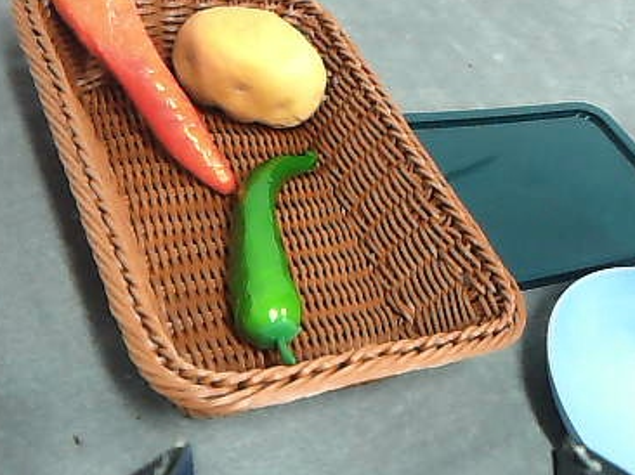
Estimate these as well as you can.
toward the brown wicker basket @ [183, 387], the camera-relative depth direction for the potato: closer
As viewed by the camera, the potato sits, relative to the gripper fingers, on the left.
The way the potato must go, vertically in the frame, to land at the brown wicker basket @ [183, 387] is down.
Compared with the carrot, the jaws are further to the right in the image.
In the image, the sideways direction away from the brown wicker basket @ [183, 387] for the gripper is right.
